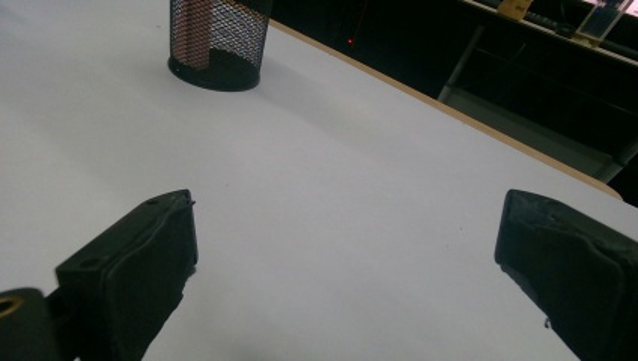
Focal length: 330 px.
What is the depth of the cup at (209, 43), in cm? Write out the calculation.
True span ~ 7.7 cm
Endpoints: (170, 42), (263, 46)
Apparent span = sqrt((263 - 170)**2 + (46 - 42)**2) = 93 px
Distance from the camera = focal length * true span / apparent span = 330 * 7.7 / 93 = 27.3 cm
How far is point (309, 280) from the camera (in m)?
0.161
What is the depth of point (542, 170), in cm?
34.9
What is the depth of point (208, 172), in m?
0.200
